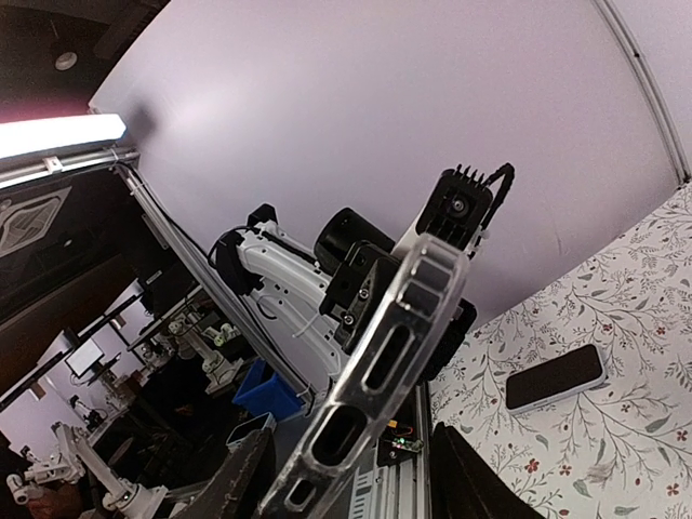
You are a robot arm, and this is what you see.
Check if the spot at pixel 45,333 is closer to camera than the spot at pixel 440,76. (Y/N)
N
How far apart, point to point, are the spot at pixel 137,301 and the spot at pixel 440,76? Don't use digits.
four hundred twenty-three centimetres
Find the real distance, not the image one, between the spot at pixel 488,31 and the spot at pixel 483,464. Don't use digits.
seventy-one centimetres
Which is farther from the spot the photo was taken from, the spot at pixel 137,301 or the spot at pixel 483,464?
the spot at pixel 137,301
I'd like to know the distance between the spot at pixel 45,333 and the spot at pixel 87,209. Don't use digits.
one hundred sixty-four centimetres
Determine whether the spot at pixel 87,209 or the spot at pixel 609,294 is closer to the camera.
the spot at pixel 609,294
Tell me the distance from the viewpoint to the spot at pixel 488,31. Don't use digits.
fifty-six centimetres
